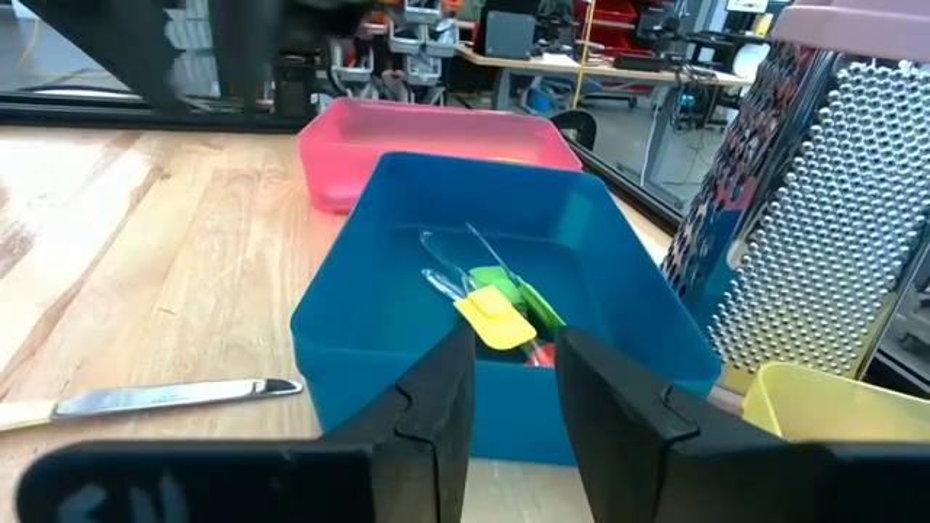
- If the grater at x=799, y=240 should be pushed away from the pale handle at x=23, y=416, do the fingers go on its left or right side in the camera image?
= left
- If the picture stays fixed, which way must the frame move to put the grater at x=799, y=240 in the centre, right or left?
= right
